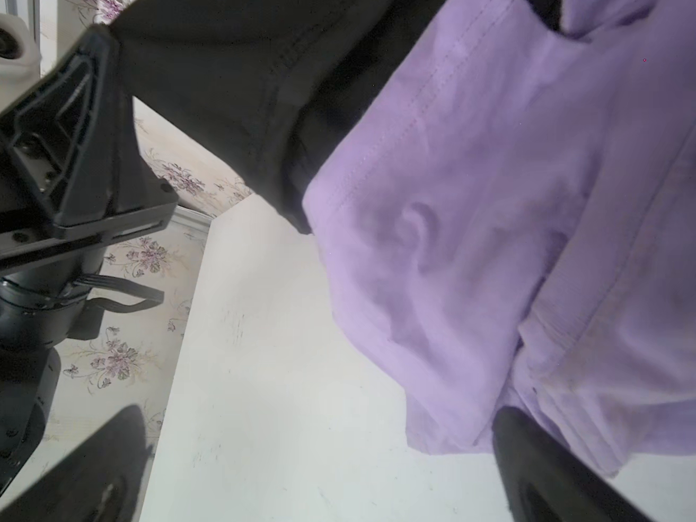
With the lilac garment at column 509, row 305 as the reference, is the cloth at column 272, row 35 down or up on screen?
up
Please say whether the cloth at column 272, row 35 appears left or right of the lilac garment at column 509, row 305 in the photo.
left
